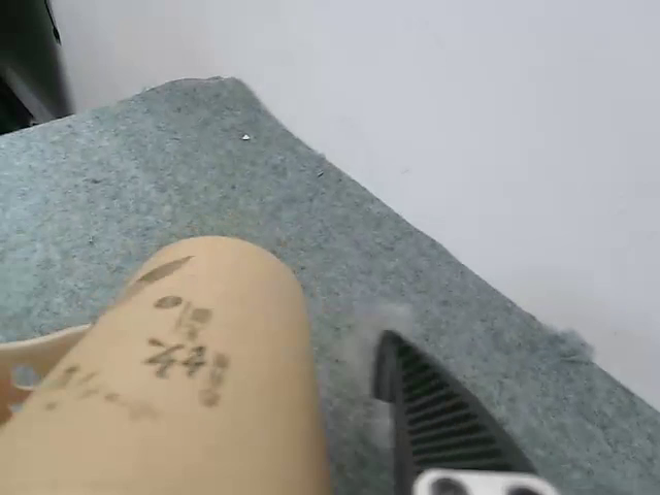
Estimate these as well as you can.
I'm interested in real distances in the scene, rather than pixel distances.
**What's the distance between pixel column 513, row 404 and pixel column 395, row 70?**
about 0.267 m

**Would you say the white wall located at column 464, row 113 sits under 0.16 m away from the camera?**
nope

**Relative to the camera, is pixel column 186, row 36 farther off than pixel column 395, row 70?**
yep

